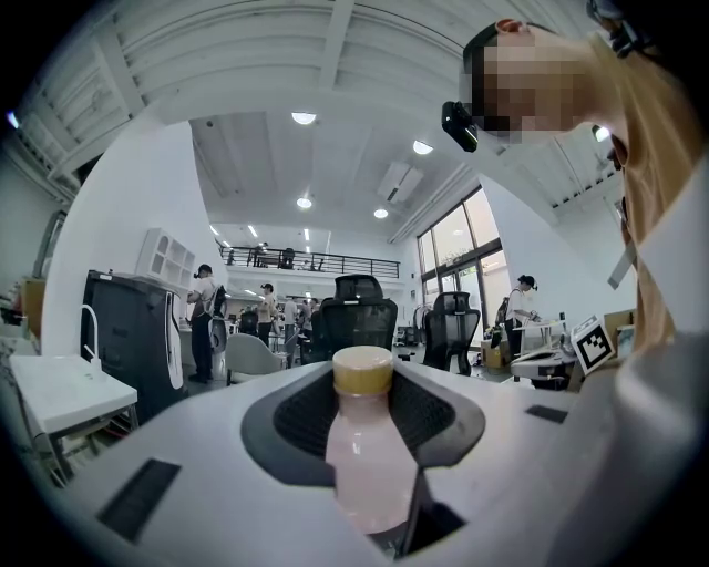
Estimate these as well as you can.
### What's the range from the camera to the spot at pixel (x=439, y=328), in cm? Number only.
119.2

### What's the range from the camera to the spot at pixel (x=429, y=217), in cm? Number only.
513.5

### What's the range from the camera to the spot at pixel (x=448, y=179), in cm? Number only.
377.2

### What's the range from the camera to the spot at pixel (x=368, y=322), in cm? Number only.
98.3

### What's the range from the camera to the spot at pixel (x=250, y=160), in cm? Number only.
393.4

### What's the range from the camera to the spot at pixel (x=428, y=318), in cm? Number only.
119.2

